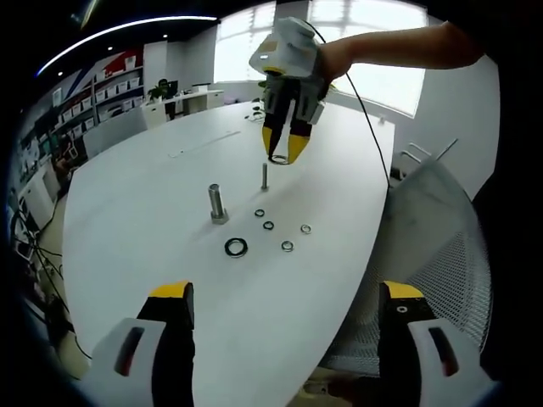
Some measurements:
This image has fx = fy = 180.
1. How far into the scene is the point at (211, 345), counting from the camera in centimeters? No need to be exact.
14
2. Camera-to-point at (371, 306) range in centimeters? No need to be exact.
19
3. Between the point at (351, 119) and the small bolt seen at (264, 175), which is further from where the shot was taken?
point at (351, 119)
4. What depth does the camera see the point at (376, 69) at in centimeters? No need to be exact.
161
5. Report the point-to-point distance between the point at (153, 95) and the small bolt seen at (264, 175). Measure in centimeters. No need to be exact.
329
